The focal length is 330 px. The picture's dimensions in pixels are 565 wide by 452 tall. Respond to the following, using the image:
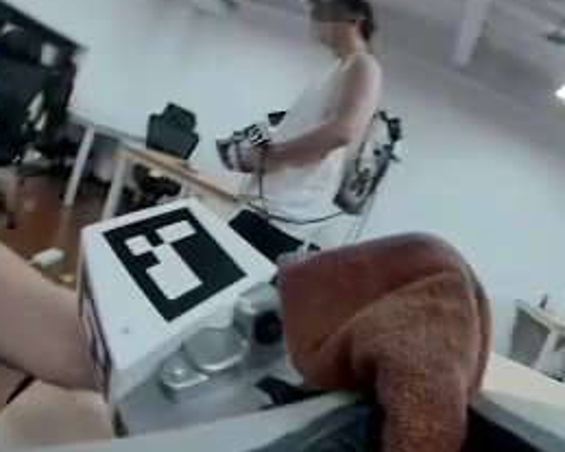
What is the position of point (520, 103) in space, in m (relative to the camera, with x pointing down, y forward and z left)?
(-1.343, 2.667, -2.344)

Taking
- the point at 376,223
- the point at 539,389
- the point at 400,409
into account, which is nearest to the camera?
the point at 400,409

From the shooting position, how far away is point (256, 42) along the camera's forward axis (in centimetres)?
374.7

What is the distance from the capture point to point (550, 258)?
2530 millimetres

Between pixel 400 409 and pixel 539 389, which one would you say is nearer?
pixel 400 409

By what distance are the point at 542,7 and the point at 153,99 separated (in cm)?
427.7

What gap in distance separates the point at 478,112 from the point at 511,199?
39.21 inches

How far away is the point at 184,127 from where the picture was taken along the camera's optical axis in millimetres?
3342

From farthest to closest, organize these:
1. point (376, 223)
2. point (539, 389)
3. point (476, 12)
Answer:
point (376, 223) → point (476, 12) → point (539, 389)

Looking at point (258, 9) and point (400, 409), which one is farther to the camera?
point (258, 9)

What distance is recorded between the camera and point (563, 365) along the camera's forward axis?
229.5cm

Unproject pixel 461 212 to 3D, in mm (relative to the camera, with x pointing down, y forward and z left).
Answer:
(-137, 2900, -1723)

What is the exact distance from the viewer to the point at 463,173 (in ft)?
9.51

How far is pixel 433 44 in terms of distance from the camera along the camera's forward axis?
302.6cm

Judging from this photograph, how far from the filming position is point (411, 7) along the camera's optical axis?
294.6 cm

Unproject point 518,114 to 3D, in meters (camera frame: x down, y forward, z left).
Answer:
(-1.216, 2.680, -2.317)

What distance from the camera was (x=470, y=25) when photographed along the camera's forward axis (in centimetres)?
224.1

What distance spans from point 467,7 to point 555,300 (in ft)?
9.76

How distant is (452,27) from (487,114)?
1.04 m

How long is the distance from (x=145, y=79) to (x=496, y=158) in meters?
4.32

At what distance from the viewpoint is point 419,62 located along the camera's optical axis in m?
3.08

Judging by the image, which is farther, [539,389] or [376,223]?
[376,223]

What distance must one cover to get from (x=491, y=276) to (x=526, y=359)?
3.170 feet
